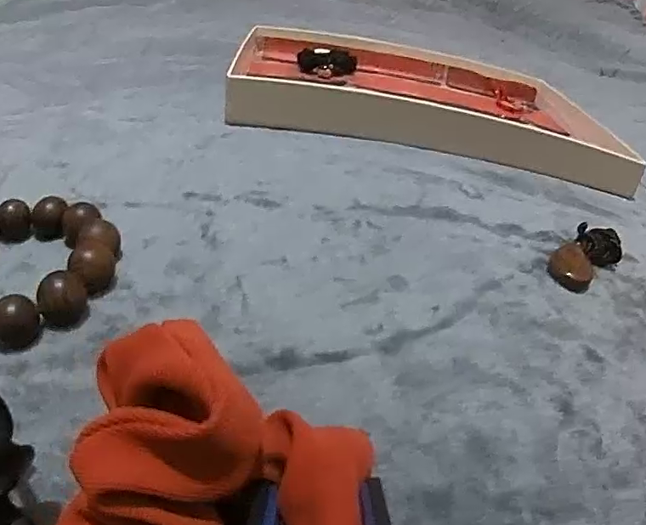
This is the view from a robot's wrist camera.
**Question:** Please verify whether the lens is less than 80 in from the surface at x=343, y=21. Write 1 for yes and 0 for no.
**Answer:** 1

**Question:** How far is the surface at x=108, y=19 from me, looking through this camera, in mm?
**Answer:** Around 672 mm

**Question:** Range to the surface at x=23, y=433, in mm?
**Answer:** Around 136 mm

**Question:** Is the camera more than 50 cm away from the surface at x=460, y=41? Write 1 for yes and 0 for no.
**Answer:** 1

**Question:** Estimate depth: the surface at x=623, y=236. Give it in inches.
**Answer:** Around 12.5 in

